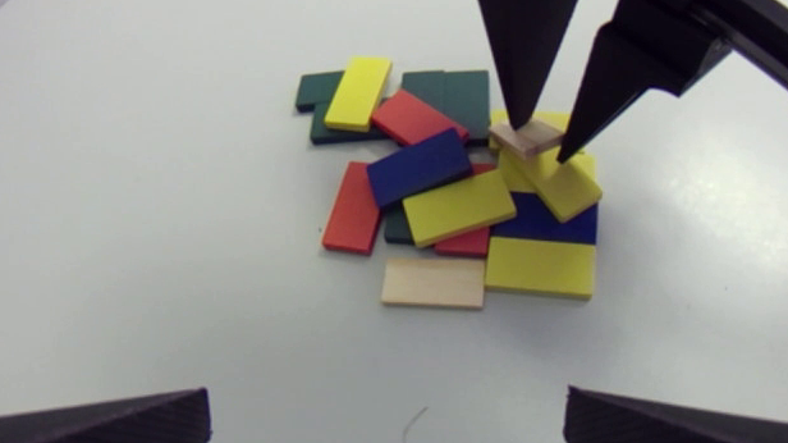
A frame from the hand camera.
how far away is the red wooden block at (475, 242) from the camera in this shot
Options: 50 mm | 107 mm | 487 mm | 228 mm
228 mm
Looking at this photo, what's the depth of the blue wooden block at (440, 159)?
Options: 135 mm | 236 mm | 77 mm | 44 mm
236 mm
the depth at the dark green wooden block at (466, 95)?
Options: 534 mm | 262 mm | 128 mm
262 mm
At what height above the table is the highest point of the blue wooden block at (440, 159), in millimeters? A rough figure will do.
18 mm
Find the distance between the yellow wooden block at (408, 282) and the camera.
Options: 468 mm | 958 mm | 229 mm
229 mm
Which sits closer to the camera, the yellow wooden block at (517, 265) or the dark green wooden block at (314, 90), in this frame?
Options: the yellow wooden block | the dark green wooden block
the yellow wooden block
